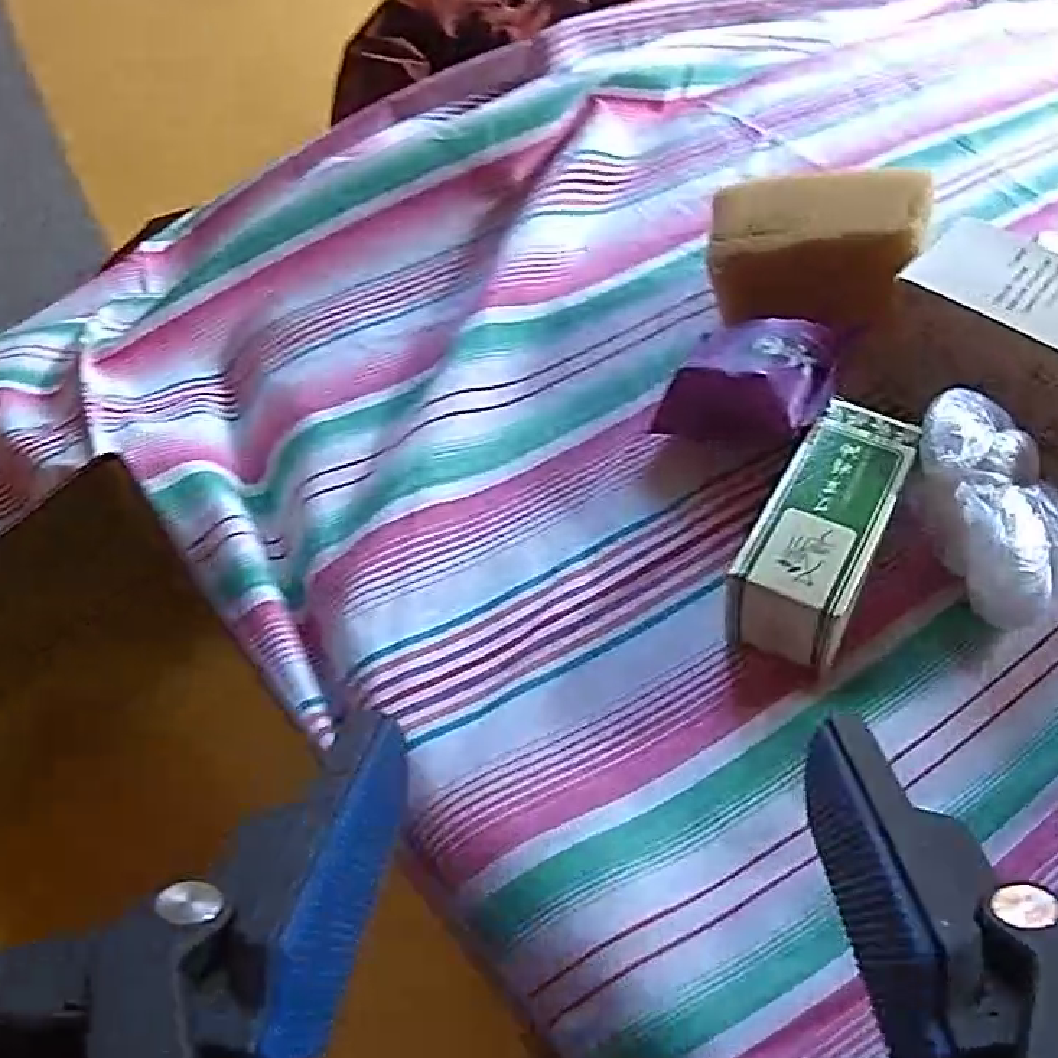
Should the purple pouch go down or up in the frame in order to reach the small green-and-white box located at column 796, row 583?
Down
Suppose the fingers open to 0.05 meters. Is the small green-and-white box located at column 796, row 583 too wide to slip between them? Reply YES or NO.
NO
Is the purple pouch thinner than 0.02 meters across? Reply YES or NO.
NO
